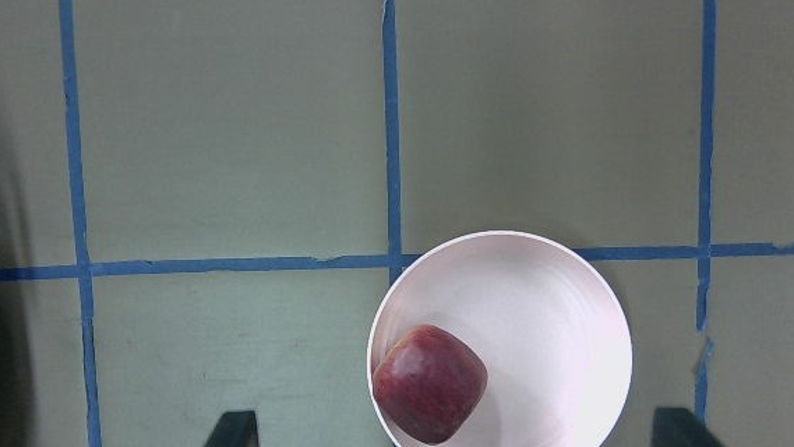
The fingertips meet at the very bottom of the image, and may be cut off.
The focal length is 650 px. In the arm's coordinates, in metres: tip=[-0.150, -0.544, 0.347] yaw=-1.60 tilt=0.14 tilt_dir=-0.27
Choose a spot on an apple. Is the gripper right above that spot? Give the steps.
Apple: at (430, 382)
Where the gripper would land: (417, 290)
Offset right in the picture ≈ 0.007 m
Offset up in the picture ≈ -0.054 m
Picture right, in the arm's axes = (cos(yaw), sin(yaw)) = (cos(-1.60), sin(-1.60)) = (-0.029, -1.000)
Picture up, in the arm's axes = (-sin(yaw), cos(yaw)) = (1.000, -0.029)
Move = offset right × picture right + offset up × picture up = 0.007 × (-0.029, -1.000) + (-0.054) × (1.000, -0.029) = (-0.054, -0.005) m
New position = tip + move = (-0.150, -0.544) + (-0.054, -0.005) = (-0.204, -0.549) m
Length of the move = √((-0.054)² + (-0.005)²) = 0.054 m
Lined up (within 0.02 m)? 0.054 ≥ 0.02, so no
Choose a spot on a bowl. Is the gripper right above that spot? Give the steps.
Bowl: at (536, 312)
Where the gripper would land: (417, 290)
Offset right in the picture ≈ 0.092 m
Offset up in the picture ≈ -0.018 m
Picture right, in the arm's axes = (cos(yaw), sin(yaw)) = (cos(-1.60), sin(-1.60)) = (-0.029, -1.000)
Picture up, in the arm's axes = (-sin(yaw), cos(yaw)) = (1.000, -0.029)
Move = offset right × picture right + offset up × picture up = 0.092 × (-0.029, -1.000) + (-0.018) × (1.000, -0.029) = (-0.021, -0.091) m
New position = tip + move = (-0.150, -0.544) + (-0.021, -0.091) = (-0.171, -0.635) m
Length of the move = √((-0.021)² + (-0.091)²) = 0.093 m
Lined up (within 0.02 m)? 0.093 ≥ 0.02, so no
